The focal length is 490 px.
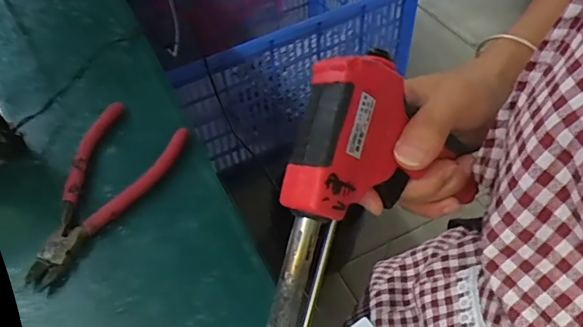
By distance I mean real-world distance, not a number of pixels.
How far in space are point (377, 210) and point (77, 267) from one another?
20.9cm

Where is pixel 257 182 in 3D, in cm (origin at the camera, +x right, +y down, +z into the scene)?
(-8.6, 4.7, 122.3)

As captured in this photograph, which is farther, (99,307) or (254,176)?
(254,176)

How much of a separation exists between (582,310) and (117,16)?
19.23 inches

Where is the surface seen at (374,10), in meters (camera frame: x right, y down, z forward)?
(0.183, -0.336, 1.063)

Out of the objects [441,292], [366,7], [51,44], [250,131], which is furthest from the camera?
[250,131]

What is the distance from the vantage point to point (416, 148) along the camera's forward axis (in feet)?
0.847

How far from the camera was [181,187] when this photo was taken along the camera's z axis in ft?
1.206

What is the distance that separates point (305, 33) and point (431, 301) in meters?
0.766

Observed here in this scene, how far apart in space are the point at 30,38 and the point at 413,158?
449 millimetres

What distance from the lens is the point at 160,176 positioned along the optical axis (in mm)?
369

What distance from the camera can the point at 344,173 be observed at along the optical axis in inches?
9.36

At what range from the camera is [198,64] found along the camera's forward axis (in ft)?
3.074

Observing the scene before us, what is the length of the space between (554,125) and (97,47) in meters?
0.424

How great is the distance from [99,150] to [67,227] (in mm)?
79

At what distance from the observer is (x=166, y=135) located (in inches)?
15.81

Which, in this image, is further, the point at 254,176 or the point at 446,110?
the point at 254,176

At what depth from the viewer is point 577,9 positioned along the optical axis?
0.211 m

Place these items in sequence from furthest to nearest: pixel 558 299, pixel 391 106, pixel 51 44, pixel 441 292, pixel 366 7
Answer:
pixel 366 7
pixel 51 44
pixel 441 292
pixel 391 106
pixel 558 299

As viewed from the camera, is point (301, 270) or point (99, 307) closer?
point (301, 270)

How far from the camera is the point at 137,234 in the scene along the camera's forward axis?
0.344 metres

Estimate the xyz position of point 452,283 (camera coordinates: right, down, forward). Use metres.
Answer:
(0.117, 0.087, 0.351)

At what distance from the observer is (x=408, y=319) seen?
0.388m
